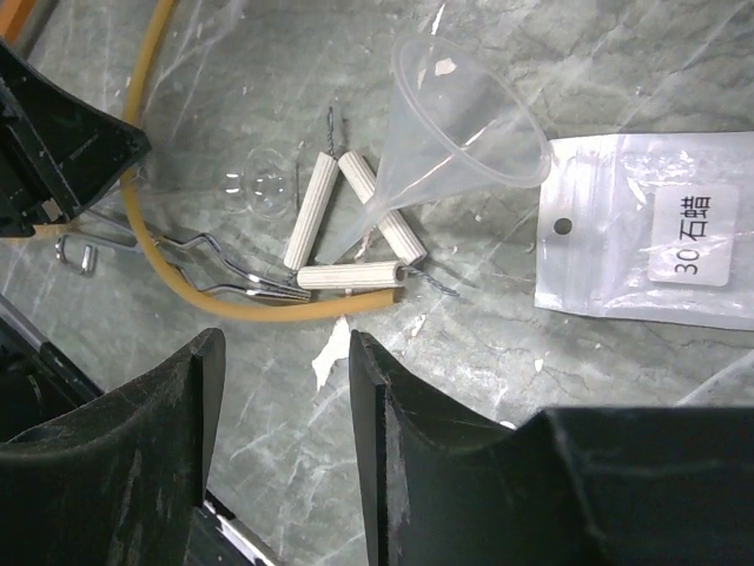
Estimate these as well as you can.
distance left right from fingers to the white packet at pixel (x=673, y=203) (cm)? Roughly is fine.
right: 12 centimetres
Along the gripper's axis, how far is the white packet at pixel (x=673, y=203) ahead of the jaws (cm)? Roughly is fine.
about 4 centimetres
